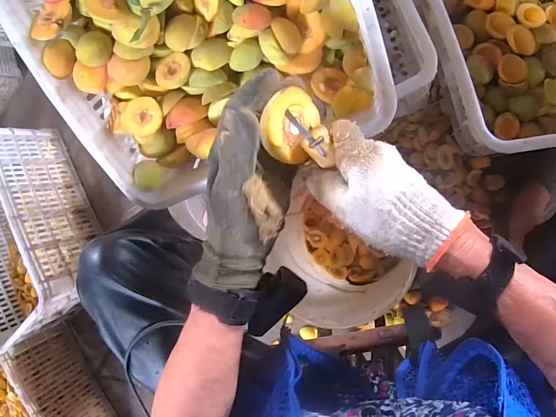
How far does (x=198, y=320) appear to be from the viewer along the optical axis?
12.10 inches

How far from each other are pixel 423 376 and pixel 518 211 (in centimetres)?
41.2

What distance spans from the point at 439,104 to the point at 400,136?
0.334ft

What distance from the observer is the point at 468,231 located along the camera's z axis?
0.832 ft

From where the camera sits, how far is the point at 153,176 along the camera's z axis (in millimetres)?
489

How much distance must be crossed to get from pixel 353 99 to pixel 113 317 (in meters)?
0.35

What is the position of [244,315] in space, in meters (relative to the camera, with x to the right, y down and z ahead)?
(-0.029, 0.088, 0.310)

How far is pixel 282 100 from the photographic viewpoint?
28.8 cm

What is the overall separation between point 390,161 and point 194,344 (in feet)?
0.71

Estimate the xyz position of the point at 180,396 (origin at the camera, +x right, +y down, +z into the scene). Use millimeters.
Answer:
(-89, 162, 302)

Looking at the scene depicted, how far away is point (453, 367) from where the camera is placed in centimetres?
30.3

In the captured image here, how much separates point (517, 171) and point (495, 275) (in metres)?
0.50

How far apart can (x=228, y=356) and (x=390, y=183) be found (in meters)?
0.20

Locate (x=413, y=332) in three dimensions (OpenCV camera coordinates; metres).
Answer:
(0.174, 0.156, 0.453)

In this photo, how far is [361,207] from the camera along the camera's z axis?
0.27 metres

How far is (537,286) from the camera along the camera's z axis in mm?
233

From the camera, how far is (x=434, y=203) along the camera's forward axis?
0.26 metres

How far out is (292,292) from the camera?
0.34 m
